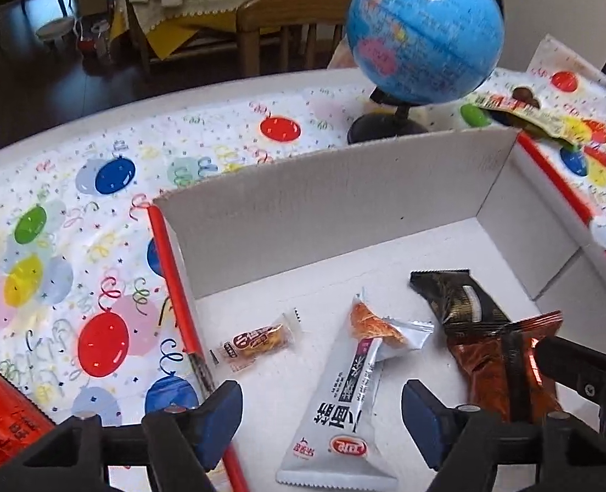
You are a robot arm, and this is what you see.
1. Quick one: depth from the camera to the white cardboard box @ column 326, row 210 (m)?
0.282 m
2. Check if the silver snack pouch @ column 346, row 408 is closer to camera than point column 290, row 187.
Yes
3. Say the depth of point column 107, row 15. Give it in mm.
2100 mm
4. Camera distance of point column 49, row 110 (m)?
1.685 m
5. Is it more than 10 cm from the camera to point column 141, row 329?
Yes
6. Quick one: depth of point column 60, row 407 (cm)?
23.8 cm
